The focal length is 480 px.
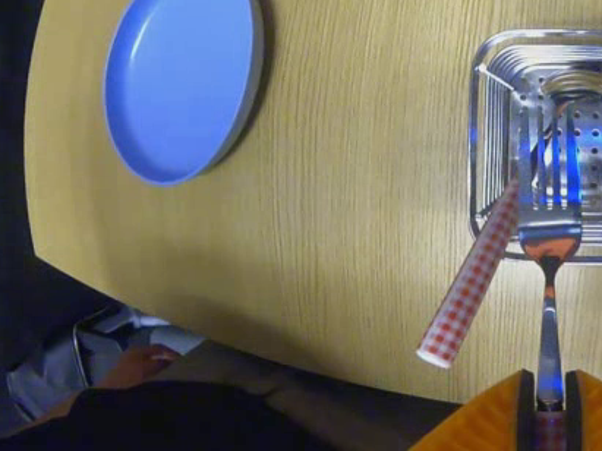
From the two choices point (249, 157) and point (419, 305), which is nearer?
point (419, 305)

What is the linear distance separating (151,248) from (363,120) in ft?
0.939

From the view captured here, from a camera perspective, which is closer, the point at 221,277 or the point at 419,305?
the point at 419,305

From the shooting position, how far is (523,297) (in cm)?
27.6

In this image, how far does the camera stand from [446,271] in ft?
0.993

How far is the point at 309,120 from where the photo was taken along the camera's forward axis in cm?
33.8

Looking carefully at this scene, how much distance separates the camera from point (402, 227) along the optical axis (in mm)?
313

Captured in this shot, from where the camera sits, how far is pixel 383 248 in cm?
32.5

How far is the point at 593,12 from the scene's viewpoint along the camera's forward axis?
211 mm

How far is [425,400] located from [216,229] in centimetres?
23.5

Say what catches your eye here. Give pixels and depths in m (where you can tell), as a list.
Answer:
- blue plate [180, 69]: 0.400 m
- fork [550, 240]

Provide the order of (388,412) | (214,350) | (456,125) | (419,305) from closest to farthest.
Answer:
1. (456,125)
2. (419,305)
3. (388,412)
4. (214,350)

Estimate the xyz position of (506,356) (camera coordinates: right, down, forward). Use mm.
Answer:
(130, 104, 293)

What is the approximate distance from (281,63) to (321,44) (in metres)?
0.037

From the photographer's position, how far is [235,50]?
355 mm

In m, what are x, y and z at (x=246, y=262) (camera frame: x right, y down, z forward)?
(-0.047, 0.035, 0.405)

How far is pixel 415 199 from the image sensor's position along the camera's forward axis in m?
0.303

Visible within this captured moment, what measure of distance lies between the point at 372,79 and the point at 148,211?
11.16 inches
